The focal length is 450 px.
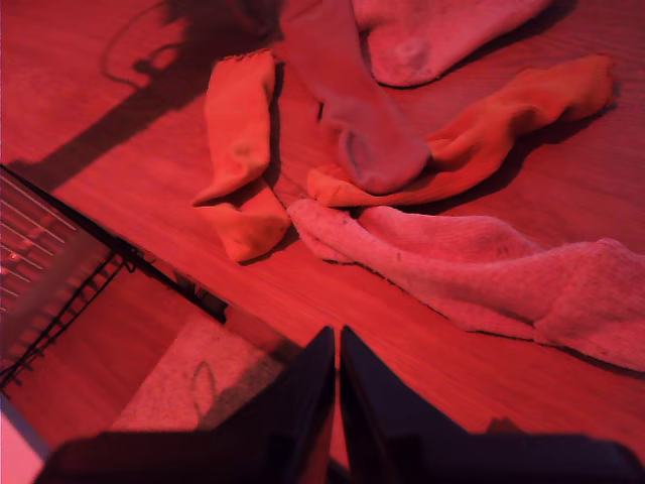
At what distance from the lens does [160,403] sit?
112.7 cm

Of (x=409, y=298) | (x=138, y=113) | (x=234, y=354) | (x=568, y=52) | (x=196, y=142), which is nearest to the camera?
(x=409, y=298)

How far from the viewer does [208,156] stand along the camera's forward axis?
0.39 m

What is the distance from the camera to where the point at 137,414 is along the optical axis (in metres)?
1.13

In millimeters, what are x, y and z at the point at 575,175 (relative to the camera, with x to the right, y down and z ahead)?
(158, -44, 294)

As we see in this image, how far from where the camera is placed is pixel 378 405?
0.283 feet

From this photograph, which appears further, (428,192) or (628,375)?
(428,192)

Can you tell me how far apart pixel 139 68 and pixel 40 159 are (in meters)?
0.14

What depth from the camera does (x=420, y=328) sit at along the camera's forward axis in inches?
10.69

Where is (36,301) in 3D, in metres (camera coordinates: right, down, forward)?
(-0.812, 0.160, 1.271)

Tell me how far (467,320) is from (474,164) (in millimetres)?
100

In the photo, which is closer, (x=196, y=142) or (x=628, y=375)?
(x=628, y=375)

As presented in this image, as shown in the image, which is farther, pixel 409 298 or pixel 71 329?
pixel 71 329

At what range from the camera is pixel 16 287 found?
1203 mm

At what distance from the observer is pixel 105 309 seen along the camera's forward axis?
1338 mm

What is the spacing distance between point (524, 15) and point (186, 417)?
1064 mm

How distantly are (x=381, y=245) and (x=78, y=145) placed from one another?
0.35 meters

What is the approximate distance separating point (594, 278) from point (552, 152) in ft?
0.45

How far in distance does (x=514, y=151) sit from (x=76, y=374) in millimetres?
1308

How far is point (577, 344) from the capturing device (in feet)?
0.71

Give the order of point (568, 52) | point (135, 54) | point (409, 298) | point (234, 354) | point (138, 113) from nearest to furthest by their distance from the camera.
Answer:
point (409, 298) < point (568, 52) < point (138, 113) < point (135, 54) < point (234, 354)

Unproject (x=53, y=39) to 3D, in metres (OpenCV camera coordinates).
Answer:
(-0.343, -0.255, 0.569)

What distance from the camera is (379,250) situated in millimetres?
249
